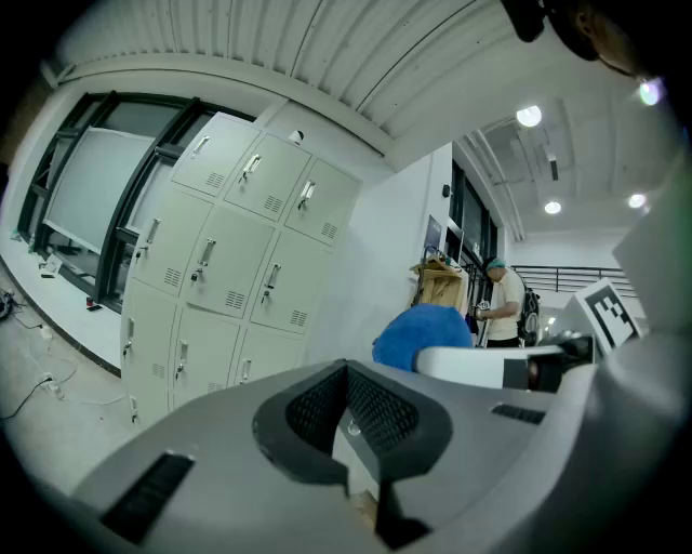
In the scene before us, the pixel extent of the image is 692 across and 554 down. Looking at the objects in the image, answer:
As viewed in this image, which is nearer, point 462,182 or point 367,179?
point 367,179

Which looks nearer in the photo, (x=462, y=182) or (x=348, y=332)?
(x=348, y=332)

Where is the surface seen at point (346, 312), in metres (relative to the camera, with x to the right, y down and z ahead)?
(0.014, 0.287, 1.358)

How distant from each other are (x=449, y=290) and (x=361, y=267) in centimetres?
77.0

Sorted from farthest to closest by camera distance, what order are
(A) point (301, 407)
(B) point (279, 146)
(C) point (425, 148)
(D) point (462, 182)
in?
(D) point (462, 182) → (C) point (425, 148) → (B) point (279, 146) → (A) point (301, 407)

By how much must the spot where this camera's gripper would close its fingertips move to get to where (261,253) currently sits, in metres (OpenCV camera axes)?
(-0.367, -0.159, 0.541)

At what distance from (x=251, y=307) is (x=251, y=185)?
544mm

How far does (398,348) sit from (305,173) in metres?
0.874

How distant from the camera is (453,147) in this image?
8.804ft

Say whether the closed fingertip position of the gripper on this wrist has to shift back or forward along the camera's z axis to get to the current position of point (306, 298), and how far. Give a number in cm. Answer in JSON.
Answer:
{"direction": "forward", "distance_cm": 63.8}

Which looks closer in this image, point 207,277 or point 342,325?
point 207,277

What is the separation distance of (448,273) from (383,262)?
0.592 metres

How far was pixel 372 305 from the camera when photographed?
1.486 meters

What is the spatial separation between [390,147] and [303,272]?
5.618ft

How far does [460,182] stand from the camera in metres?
3.064

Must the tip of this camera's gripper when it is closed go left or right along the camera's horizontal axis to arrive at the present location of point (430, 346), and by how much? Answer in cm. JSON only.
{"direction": "right", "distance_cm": 5.3}

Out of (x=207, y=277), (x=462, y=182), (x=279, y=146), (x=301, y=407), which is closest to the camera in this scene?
(x=301, y=407)

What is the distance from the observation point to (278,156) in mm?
658

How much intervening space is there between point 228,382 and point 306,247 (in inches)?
28.93

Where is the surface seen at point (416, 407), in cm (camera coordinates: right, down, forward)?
(2.9, 5.2, 5.2)

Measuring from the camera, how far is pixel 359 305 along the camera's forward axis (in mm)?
1419

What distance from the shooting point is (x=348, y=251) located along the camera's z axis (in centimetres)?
136.1

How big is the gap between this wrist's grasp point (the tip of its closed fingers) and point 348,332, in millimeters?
1329

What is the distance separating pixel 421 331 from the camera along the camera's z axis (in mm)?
112

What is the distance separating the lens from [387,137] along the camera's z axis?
140.0 cm

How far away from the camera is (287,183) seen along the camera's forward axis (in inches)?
27.08

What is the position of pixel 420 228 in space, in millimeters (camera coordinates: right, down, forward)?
(887, -585, 1784)
